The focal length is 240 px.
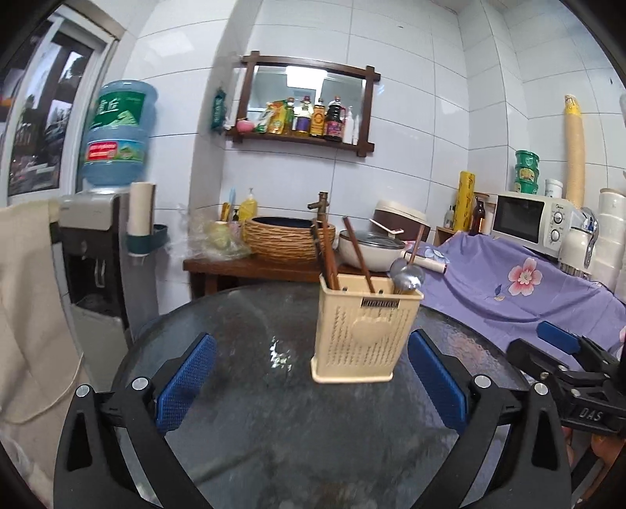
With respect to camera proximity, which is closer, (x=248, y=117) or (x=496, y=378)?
(x=496, y=378)

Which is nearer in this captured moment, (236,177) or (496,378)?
(496,378)

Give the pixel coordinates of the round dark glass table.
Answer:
(274, 411)

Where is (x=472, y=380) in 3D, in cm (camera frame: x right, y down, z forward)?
(5.8, 4.2, 6.5)

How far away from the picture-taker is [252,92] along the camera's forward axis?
104.3 centimetres

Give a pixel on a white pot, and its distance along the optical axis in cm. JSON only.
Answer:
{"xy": [370, 251], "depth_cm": 87.8}

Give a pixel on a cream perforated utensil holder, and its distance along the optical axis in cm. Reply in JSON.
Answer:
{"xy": [362, 333], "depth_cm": 31.4}

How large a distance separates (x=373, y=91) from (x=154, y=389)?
1515 millimetres

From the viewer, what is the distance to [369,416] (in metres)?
0.28

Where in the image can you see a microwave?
(526, 221)

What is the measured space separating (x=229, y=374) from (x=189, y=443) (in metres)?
0.14

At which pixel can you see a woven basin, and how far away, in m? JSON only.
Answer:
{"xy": [288, 239], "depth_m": 0.852}

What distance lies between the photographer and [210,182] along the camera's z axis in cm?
100.7

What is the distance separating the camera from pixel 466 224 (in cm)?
115.1

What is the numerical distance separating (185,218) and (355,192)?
2.857ft

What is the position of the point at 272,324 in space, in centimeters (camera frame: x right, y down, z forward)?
(-8.6, 12.9, 49.5)

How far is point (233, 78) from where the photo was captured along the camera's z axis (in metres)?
0.94

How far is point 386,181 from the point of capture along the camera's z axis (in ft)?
4.11

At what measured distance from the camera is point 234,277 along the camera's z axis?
99.3 centimetres

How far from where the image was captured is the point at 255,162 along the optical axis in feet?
3.81

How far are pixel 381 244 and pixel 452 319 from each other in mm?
395

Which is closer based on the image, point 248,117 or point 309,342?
point 309,342

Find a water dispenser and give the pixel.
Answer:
[102, 243]
